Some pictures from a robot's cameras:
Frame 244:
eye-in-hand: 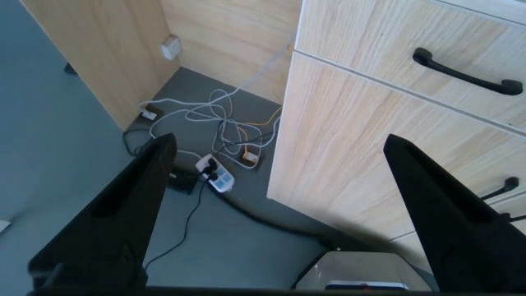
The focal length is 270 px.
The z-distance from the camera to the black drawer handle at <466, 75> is 13 inches.
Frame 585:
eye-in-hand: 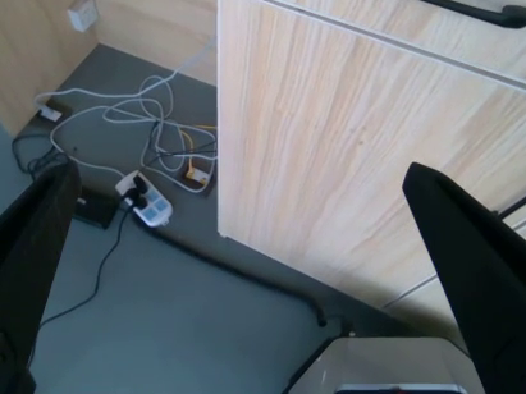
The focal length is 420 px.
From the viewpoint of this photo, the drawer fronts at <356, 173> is 24 inches away.
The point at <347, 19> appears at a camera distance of 17 inches.
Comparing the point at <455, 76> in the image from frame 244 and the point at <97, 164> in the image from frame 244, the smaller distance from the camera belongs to the point at <455, 76> in the image from frame 244.
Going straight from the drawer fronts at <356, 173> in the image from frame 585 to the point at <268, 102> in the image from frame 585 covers 6 inches.
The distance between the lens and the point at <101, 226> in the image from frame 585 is 40 inches.
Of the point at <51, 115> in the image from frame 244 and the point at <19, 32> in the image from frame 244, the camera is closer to the point at <51, 115> in the image from frame 244.
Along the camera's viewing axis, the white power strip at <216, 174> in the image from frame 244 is 40 inches out.
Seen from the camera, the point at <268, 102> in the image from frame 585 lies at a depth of 22 inches.
